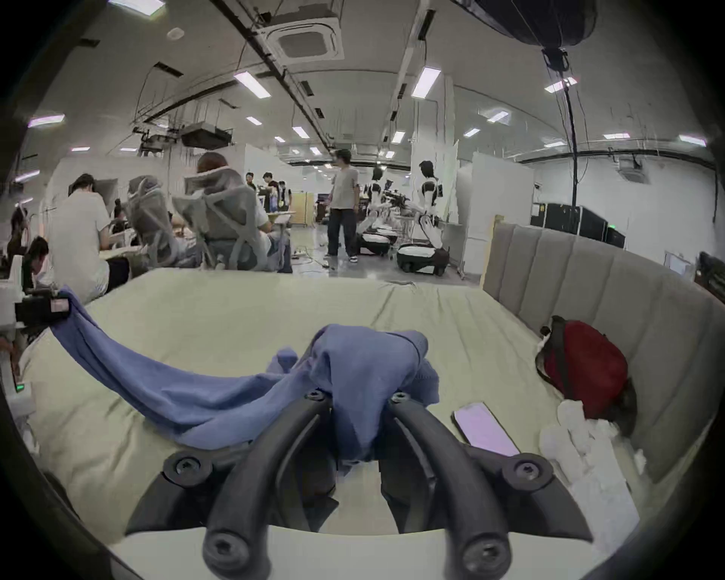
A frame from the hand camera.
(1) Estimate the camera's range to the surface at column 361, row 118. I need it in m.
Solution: 5.75 meters
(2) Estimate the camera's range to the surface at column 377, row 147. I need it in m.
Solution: 6.62 meters
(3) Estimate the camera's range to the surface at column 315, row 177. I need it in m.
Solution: 6.97 meters
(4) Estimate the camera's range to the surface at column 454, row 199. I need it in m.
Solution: 3.13 meters
